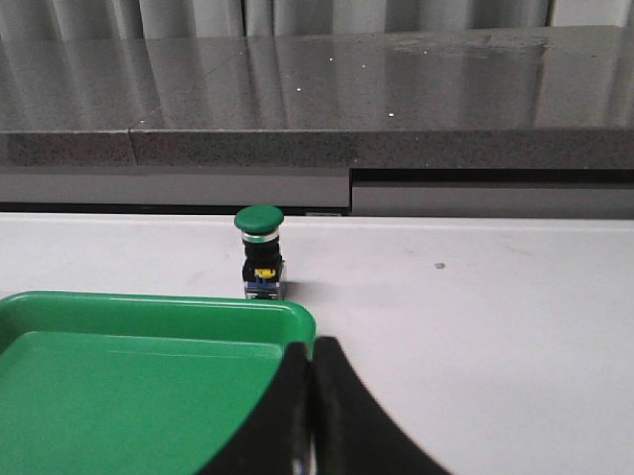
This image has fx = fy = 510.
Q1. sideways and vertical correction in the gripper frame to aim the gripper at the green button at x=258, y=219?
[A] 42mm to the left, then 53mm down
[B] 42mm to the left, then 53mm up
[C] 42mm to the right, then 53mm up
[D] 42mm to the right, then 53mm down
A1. [A] 42mm to the left, then 53mm down

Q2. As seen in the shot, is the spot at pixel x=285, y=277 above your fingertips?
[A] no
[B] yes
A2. [B] yes

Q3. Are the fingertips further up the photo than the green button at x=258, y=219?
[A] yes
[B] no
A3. [B] no

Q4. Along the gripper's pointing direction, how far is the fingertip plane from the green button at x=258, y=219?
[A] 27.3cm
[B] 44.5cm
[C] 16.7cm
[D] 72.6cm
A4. [A] 27.3cm

